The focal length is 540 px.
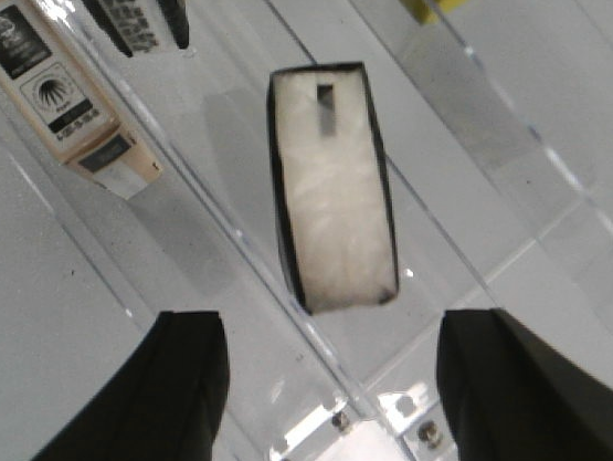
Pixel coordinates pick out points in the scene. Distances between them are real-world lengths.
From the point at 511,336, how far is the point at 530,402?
0.052 ft

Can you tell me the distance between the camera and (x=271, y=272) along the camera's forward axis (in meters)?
0.271

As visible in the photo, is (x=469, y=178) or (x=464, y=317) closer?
(x=464, y=317)

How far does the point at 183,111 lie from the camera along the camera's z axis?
0.887ft

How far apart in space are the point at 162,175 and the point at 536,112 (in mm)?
202

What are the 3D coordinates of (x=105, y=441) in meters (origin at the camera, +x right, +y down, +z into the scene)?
(-0.028, 0.029, 0.079)

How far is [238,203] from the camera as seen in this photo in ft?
0.891

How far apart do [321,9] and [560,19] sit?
0.136 meters

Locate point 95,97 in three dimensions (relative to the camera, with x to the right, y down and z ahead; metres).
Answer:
(-0.070, -0.044, 0.181)

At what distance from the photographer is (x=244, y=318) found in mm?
268

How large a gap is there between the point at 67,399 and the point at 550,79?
0.295 m

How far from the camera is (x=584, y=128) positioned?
0.975 ft

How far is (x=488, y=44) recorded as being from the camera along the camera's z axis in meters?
0.295

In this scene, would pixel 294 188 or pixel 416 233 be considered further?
pixel 416 233

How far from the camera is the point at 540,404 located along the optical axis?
0.279 feet

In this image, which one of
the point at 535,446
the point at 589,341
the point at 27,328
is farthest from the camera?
the point at 589,341

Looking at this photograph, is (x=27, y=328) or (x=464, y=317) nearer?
(x=464, y=317)

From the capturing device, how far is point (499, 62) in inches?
11.61

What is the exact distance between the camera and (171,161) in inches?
10.56

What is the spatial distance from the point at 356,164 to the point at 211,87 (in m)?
0.171

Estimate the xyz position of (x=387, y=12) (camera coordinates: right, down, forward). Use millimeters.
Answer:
(21, -57, 141)

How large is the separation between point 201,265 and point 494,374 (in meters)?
0.193

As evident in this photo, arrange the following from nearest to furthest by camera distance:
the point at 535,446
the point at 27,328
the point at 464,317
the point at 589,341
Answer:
the point at 535,446 → the point at 464,317 → the point at 27,328 → the point at 589,341
